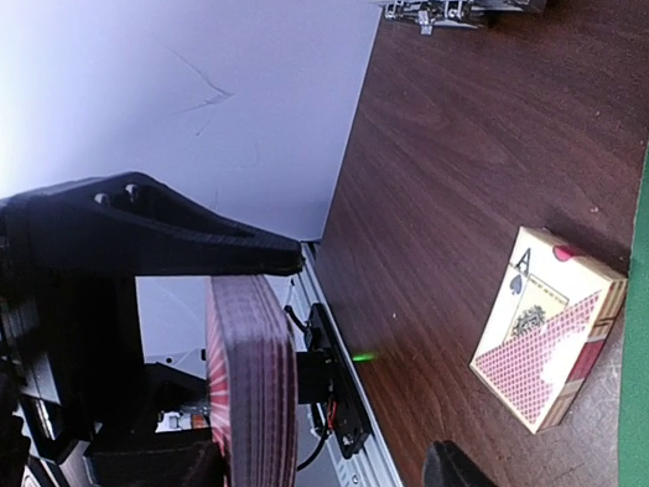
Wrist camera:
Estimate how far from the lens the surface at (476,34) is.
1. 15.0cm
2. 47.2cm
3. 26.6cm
3
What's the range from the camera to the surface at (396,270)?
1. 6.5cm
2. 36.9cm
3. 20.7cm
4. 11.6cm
2
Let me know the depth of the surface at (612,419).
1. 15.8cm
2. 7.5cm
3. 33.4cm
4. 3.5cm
1
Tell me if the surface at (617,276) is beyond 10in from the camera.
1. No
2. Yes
1
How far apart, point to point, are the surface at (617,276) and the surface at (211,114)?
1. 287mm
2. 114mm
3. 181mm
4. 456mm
4
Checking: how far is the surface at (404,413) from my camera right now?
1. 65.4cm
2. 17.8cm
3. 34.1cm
3
